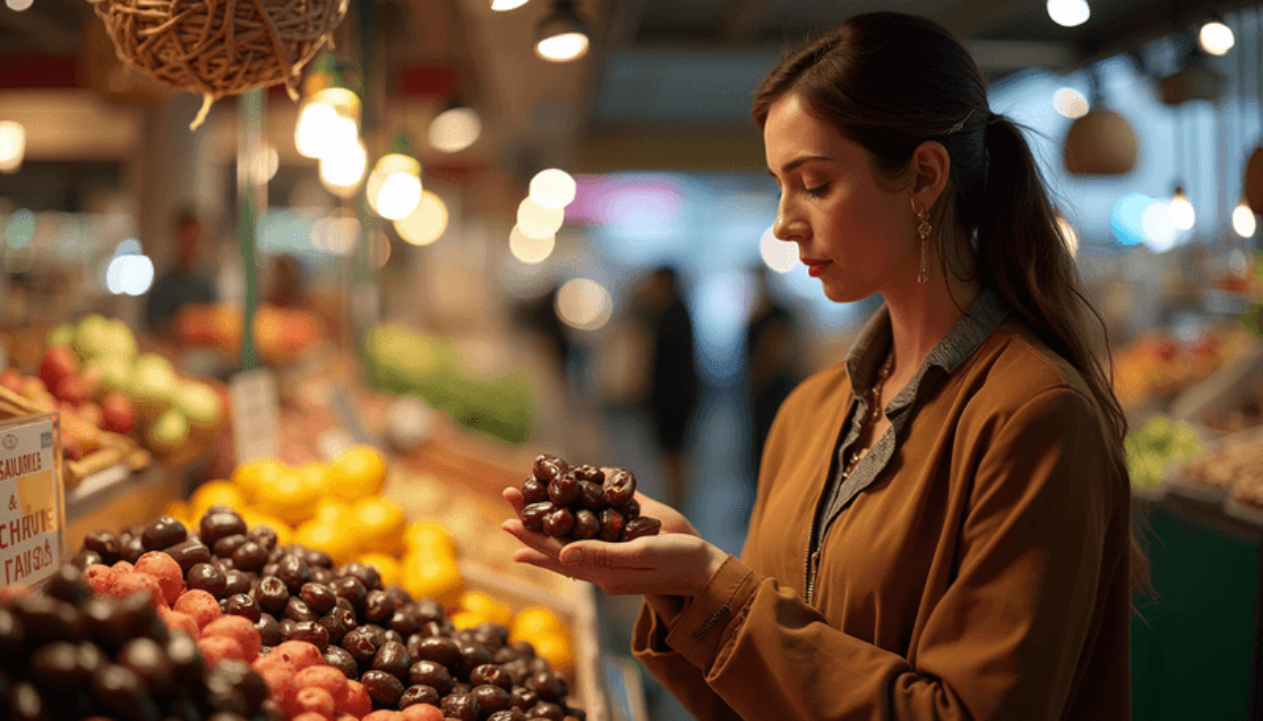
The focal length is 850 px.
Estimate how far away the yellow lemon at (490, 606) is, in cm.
222.5
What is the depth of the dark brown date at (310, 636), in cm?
142.1
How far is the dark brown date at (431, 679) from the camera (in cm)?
150.6
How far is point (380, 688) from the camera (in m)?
1.415
